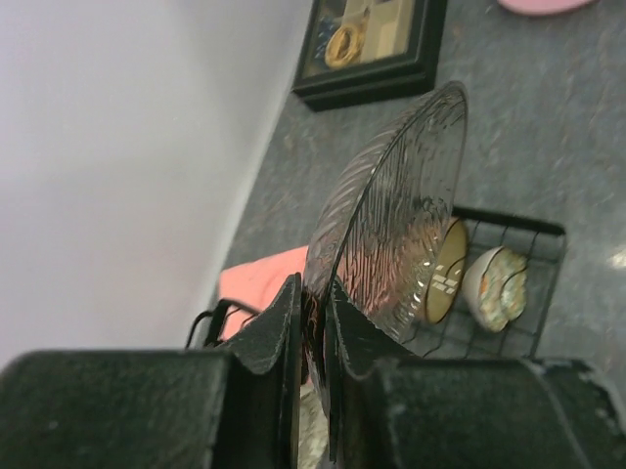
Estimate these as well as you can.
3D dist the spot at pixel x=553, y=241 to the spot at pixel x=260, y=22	67.7cm
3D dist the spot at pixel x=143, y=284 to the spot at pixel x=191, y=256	10.5cm
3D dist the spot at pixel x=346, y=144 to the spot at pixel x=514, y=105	27.6cm
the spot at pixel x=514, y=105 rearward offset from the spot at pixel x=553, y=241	7.6cm
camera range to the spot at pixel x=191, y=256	75.5cm
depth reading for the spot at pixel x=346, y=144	69.8cm
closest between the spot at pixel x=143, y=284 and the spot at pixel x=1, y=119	The spot at pixel x=1, y=119
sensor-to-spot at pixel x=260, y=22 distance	77.8cm
